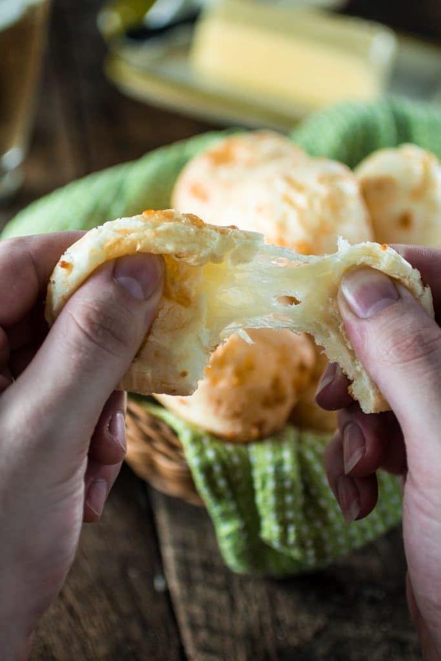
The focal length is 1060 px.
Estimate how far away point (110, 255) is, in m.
0.318
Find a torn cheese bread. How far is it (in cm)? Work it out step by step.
Location: (228, 294)
Endpoints: (51, 278), (432, 312)
Apparent size = sqrt((432 - 51)^2 + (312 - 278)^2) = 383 px
Real size: about 12.3 cm
Depth = focal length * real size / apparent size = 1060 * 12.3 / 383 = 34.0 cm
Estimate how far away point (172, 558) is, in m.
0.454
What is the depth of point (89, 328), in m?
0.305
